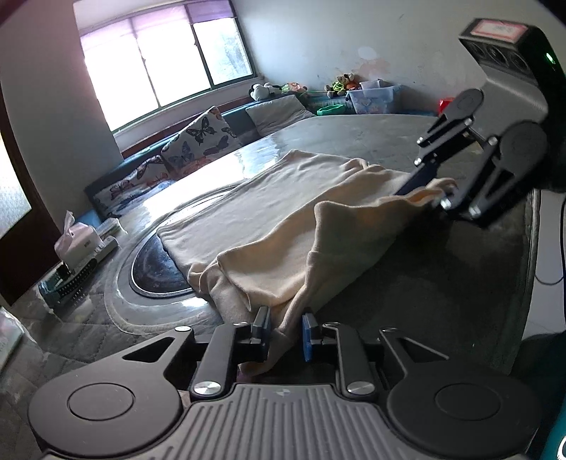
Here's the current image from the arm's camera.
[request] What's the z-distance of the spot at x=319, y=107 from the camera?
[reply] About 241 centimeters.
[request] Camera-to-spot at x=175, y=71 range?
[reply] About 237 centimeters.
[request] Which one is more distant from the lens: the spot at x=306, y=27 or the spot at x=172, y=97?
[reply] The spot at x=172, y=97.
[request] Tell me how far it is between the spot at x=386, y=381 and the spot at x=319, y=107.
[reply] About 279 centimeters.
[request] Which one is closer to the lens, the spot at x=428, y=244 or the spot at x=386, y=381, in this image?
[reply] The spot at x=386, y=381.
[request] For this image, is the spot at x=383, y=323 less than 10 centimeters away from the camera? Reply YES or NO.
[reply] NO.
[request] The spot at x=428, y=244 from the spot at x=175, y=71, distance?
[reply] About 329 centimeters.
